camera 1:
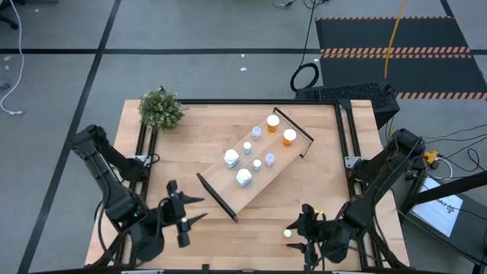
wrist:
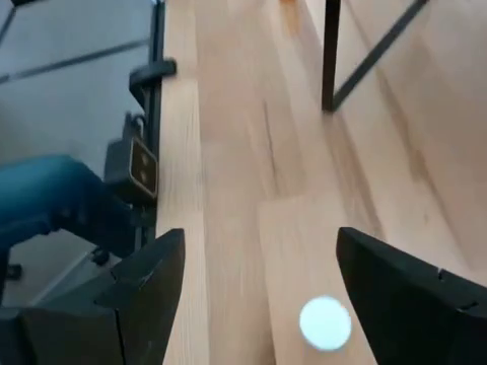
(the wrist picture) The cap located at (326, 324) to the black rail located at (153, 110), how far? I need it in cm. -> They're about 28.3 cm apart.
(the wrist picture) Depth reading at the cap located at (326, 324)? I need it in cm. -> Close to 17.1 cm.
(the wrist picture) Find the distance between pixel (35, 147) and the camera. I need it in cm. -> I'd estimate 161.0 cm.
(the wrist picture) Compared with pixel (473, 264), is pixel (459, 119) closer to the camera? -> No
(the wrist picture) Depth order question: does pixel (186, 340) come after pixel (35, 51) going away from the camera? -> No
